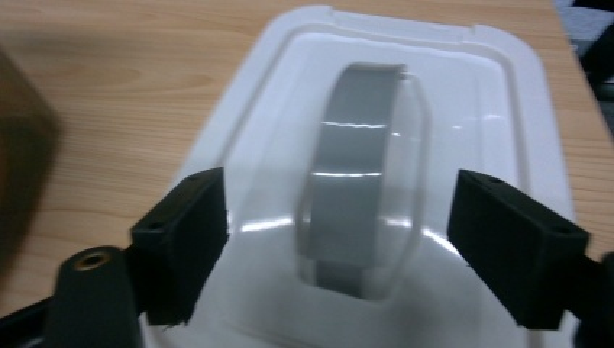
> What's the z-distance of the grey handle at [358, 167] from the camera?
0.109 metres
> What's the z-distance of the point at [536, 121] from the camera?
0.170 metres
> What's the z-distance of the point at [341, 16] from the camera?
0.226 metres
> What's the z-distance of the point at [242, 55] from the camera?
0.209 metres
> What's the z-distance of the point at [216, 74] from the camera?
0.199 metres
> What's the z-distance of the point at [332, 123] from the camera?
0.115 metres
